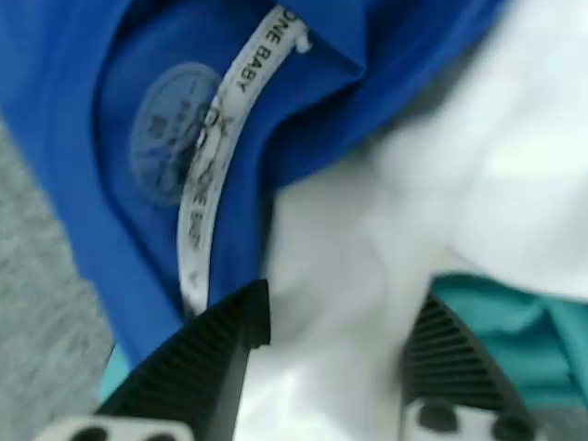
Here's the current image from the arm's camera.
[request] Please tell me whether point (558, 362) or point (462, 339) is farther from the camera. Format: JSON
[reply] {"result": "point (558, 362)"}
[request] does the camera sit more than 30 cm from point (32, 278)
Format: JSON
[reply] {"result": false}
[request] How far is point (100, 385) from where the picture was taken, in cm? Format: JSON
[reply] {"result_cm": 19.4}
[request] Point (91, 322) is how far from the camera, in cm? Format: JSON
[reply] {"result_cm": 18.9}
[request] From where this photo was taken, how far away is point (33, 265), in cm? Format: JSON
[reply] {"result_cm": 18.7}
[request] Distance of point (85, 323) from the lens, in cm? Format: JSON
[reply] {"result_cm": 18.9}
